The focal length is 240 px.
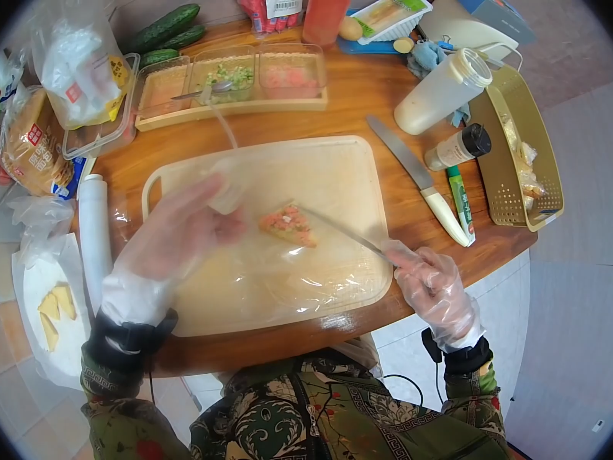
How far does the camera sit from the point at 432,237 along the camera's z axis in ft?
1.10

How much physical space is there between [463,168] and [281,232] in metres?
0.34

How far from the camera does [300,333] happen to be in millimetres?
305

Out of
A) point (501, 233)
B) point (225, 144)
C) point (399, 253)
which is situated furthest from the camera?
point (501, 233)

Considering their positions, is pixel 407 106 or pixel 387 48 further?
pixel 387 48

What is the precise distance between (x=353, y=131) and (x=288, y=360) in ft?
1.18

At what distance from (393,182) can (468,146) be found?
0.13 metres

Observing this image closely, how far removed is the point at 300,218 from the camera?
11.22 inches

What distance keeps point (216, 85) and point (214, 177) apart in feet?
0.64

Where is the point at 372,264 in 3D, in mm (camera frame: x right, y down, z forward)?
(90, 47, 313)

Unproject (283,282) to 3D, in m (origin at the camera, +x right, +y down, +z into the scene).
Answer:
(-0.029, 0.067, 0.295)

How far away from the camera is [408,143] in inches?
13.27

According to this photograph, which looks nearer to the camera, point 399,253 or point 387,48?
point 399,253

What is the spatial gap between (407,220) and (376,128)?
15.0 cm

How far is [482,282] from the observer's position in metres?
1.20

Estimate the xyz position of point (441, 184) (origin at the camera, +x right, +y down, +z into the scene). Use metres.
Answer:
(0.224, -0.077, 0.341)

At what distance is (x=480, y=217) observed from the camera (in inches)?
13.89

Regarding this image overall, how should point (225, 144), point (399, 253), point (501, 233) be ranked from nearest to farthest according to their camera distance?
point (399, 253) → point (225, 144) → point (501, 233)

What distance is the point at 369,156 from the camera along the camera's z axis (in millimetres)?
319

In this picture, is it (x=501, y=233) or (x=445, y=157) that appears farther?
(x=501, y=233)

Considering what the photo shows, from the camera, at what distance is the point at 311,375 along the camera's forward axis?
266mm

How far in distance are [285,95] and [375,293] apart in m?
0.30

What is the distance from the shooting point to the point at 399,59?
33.7 centimetres
